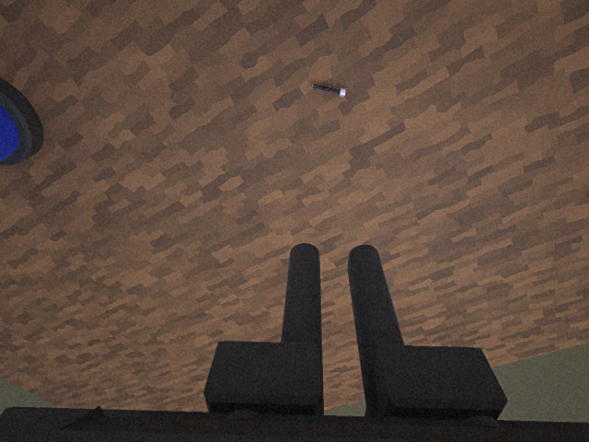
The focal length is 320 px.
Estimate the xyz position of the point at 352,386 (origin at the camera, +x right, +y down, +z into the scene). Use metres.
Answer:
(0.107, 0.298, 0.580)

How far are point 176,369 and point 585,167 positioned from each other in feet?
2.148

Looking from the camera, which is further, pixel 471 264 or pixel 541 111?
pixel 471 264

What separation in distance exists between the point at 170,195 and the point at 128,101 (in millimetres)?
105

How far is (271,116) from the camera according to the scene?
31.7 cm

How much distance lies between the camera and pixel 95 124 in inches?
13.19

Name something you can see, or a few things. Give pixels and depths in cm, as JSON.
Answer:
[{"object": "bolt", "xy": [330, 89], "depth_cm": 29.4}]

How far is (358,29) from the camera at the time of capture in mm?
271

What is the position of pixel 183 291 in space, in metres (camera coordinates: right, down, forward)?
(-0.157, 0.100, 0.466)

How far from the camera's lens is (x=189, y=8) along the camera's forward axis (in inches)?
10.70

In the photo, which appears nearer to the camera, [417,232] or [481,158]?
[481,158]

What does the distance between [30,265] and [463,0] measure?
0.584m

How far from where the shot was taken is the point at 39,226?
415mm

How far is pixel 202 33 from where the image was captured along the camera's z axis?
28.1cm

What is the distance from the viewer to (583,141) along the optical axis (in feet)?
1.011

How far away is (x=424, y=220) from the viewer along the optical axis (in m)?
0.372

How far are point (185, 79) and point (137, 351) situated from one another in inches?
18.19
